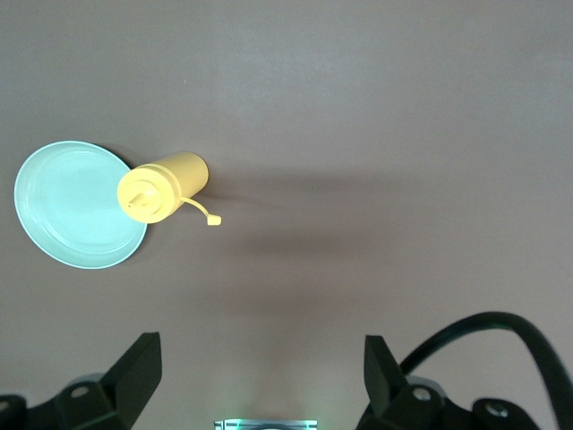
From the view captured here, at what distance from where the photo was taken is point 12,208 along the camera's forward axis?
0.543 meters

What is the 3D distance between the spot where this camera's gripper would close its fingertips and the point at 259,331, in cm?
46.3

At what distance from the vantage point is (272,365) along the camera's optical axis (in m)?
0.624

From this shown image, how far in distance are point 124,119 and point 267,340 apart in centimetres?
42.7

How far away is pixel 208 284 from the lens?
57.9cm

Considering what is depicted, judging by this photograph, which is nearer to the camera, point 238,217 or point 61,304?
point 238,217

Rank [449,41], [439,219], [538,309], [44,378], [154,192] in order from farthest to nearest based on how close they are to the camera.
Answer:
[44,378] → [538,309] → [439,219] → [449,41] → [154,192]

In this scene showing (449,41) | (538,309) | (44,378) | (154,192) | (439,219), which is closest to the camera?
(154,192)

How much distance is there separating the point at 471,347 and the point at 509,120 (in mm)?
388

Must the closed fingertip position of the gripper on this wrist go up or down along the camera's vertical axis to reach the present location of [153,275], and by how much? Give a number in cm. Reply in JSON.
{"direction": "down", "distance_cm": 3.8}

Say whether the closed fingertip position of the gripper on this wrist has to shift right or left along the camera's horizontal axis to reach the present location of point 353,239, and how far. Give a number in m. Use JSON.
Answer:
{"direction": "right", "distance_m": 0.114}

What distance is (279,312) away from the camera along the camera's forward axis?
59.3cm

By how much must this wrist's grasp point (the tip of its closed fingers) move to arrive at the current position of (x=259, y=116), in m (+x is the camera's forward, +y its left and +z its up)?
(0.339, 0.032, 0.206)

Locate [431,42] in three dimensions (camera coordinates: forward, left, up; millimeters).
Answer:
(476, -198, 241)

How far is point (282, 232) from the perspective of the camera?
0.552 m

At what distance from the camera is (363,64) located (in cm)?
48.3

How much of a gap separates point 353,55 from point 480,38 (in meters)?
0.176

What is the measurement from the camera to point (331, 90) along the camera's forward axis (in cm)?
49.3

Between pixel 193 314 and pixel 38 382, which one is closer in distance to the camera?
pixel 193 314

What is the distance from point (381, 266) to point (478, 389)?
317 millimetres

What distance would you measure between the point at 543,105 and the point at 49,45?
70.8 cm

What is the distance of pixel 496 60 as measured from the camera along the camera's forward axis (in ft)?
1.580

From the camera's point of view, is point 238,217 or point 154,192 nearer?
point 154,192

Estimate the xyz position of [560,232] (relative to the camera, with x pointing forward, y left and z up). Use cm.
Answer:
(55.2, -43.8, -2.6)

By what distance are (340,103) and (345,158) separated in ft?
0.259

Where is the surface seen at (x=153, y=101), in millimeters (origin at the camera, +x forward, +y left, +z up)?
(498, 195, 166)

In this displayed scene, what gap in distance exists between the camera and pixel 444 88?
0.492 m
